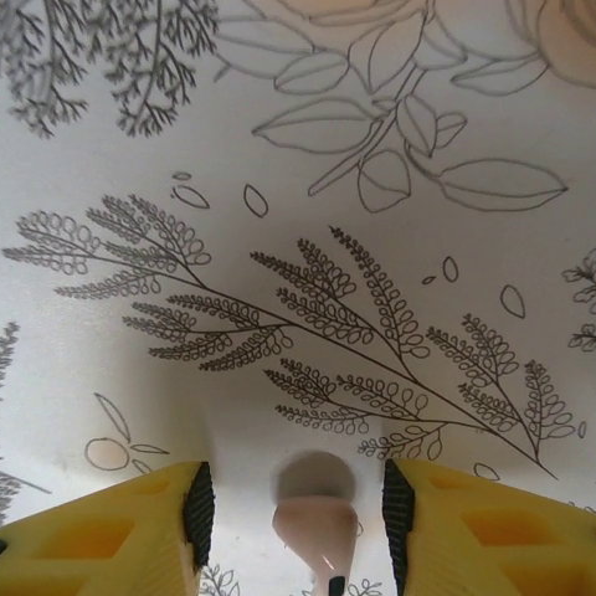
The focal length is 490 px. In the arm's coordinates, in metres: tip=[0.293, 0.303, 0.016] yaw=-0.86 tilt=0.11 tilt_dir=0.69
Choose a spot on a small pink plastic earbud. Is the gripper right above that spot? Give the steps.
Small pink plastic earbud: at (318, 527)
Where the gripper would land: (298, 470)
Gap right in the image ≈ 0.004 m
Gap up in the image ≈ -0.007 m
Image right, in the arm's axes = (cos(yaw), sin(yaw)) = (cos(-0.86), sin(-0.86)) = (0.652, -0.758)
Image up, in the arm's axes = (-sin(yaw), cos(yaw)) = (0.758, 0.652)
Move = gap right · image right + gap up · image up = 0.004 · (0.652, -0.758) + (-0.007) · (0.758, 0.652) = (-0.003, -0.008) m
Goal = tip + move = (0.293, 0.303) + (-0.003, -0.008) = (0.290, 0.295) m
Distance to move = √((-0.003)² + (-0.008)²) = 0.009 m
Lined up (within 0.02 m)? 0.009 < 0.02, so yes
